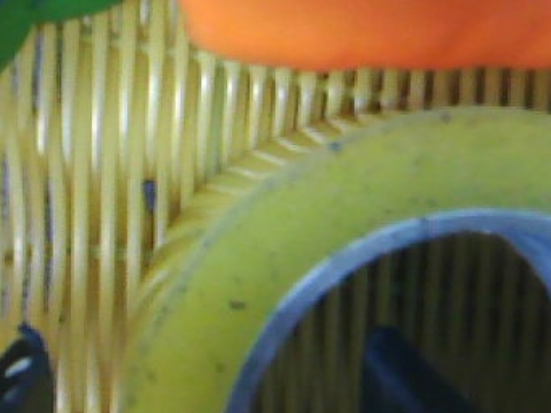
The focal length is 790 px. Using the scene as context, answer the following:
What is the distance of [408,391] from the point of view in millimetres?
95

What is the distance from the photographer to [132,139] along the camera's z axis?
0.538ft

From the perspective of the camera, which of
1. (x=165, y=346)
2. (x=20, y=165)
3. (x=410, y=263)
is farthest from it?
(x=410, y=263)

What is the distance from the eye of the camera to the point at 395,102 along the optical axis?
17.1 cm

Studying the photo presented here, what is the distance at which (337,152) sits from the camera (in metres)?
0.120

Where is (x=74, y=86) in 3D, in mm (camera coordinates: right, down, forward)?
(-41, -25, 159)

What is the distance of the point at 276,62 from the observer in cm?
14.7

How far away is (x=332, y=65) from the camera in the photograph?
0.147 metres

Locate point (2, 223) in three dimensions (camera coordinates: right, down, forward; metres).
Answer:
(-0.054, 0.003, 0.151)

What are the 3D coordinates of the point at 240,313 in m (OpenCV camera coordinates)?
(-0.005, 0.016, 0.119)

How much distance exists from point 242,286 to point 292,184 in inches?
0.67

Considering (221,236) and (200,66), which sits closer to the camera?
(221,236)

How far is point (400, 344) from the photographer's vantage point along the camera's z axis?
0.108m

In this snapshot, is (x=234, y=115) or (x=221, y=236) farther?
(x=234, y=115)

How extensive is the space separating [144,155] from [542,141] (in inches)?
3.12

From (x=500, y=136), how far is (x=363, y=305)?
61 millimetres

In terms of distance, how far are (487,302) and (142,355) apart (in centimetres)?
9.0

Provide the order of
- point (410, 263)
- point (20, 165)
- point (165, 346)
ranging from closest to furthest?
point (165, 346) → point (20, 165) → point (410, 263)

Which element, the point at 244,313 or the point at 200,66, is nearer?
the point at 244,313

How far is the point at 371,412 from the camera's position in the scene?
0.111 meters

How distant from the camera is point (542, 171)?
0.407 ft

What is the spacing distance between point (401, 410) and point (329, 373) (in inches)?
3.16

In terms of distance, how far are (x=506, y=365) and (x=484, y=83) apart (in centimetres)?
6.1
